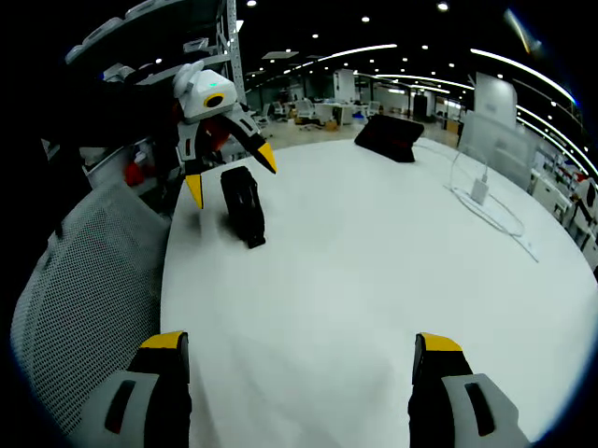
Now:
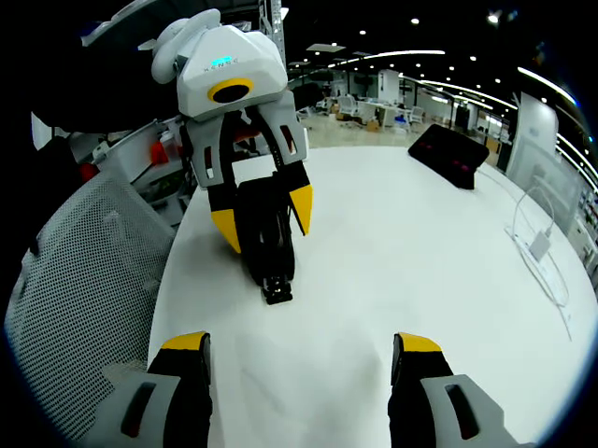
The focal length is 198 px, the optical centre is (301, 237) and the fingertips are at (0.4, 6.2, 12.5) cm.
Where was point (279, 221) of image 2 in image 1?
[251, 191]
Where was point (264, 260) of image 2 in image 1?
[244, 219]
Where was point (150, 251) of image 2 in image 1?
[150, 253]
